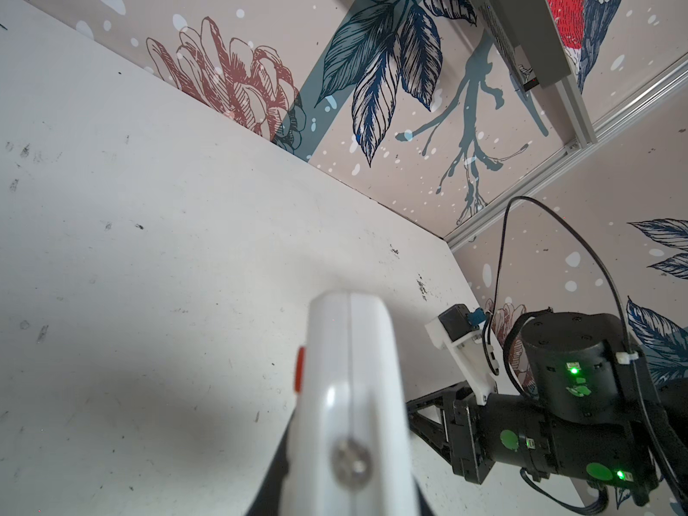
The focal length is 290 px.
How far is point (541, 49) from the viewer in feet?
1.258

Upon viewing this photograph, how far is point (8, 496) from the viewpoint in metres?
0.143

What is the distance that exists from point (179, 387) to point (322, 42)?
1.609ft

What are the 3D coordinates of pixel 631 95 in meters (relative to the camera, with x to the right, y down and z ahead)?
(0.658, -0.348, 0.676)

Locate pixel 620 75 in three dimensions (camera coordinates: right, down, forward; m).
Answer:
(0.599, -0.371, 0.640)

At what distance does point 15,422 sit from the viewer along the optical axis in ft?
0.514

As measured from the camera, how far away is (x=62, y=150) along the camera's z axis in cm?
25.2

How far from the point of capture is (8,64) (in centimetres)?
25.9

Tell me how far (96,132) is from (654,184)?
98.2 cm

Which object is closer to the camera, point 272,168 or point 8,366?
point 8,366

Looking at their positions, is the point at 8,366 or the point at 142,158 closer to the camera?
the point at 8,366

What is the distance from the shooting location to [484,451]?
280 mm

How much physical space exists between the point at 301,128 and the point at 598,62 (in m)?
0.625

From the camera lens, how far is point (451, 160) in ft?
2.364

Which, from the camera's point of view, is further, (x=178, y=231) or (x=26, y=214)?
(x=178, y=231)

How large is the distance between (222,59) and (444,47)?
0.383m

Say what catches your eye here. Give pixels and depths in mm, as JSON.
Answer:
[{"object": "remote", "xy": [350, 379], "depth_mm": 66}]

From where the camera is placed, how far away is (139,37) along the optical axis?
15.26 inches
